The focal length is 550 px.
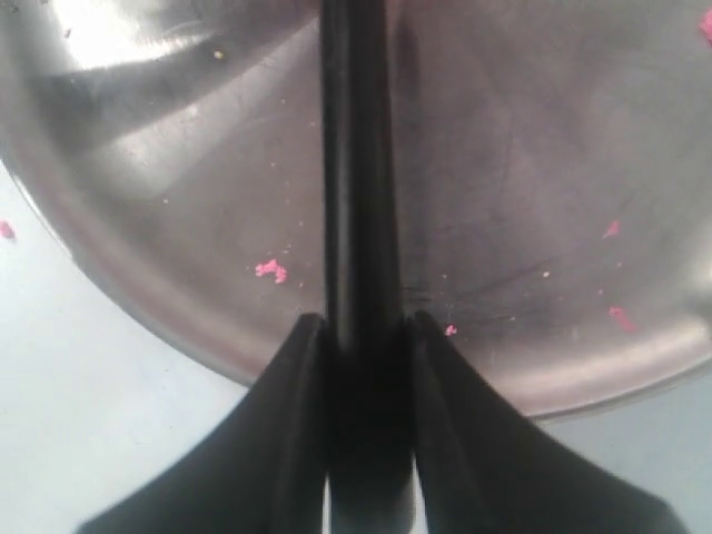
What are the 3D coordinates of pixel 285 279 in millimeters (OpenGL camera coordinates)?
(-19, -10, -153)

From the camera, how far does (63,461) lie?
186 millimetres

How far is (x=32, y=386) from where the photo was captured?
0.603 ft

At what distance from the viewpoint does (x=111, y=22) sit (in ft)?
0.497

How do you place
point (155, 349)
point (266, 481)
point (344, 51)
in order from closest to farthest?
point (266, 481) < point (344, 51) < point (155, 349)

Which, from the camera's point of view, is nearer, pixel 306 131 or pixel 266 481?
pixel 266 481

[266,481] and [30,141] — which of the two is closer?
[266,481]

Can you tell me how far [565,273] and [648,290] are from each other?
20mm

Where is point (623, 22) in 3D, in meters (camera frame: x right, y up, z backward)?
(0.065, 0.053, -0.134)

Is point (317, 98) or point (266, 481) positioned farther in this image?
point (317, 98)

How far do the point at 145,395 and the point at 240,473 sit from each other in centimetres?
12.3

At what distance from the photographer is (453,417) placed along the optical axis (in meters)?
0.079

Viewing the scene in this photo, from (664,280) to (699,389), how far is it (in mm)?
34

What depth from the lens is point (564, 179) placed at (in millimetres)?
140

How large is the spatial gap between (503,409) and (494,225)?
0.071 metres

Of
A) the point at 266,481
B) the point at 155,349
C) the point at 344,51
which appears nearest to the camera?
the point at 266,481

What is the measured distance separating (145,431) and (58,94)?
4.19 inches

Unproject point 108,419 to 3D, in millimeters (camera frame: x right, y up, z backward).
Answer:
(-80, -58, -180)

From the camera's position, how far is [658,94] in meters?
0.135

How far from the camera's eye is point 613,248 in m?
0.140

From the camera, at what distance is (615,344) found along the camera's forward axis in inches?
5.59

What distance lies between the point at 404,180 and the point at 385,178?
0.030 m

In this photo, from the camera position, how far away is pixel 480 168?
0.143m
